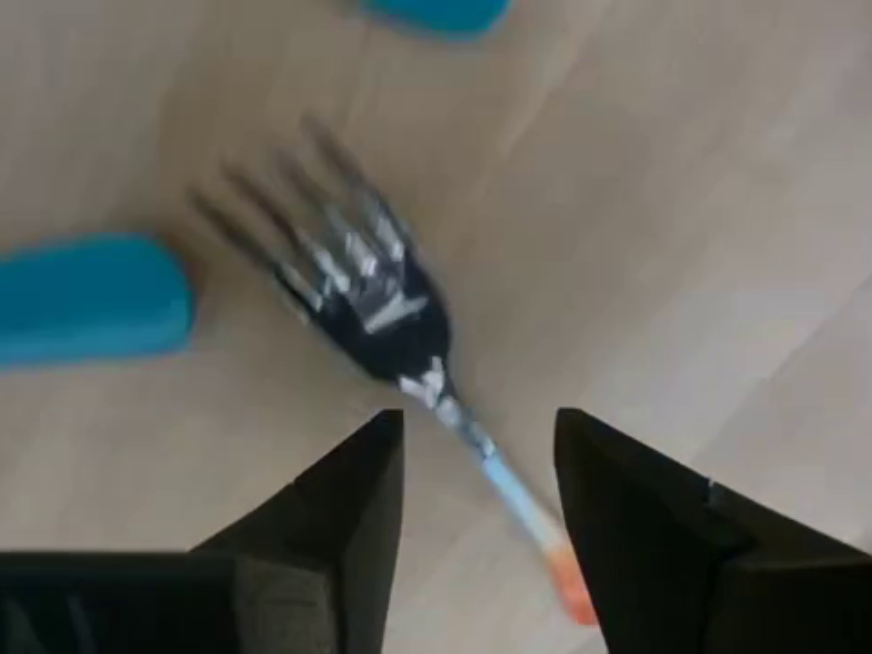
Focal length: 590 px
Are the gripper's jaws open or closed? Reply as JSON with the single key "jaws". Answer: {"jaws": "open"}
what's the in-plane offset to the orange-handled fork at pixel (373,309) from the tool tip's line Answer: left 0.018 meters and up 0.024 meters
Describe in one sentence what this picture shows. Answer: A fork with a metal head and a pale blue and orange handle lies on a light wood-like surface, with two blue objects partly in view and a black gripper's jaws at the bottom.
How far from the tips of my gripper is the blue fork handle at pixel (9,309)? Answer: 0.076 meters
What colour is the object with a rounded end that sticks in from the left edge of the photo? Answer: Blue
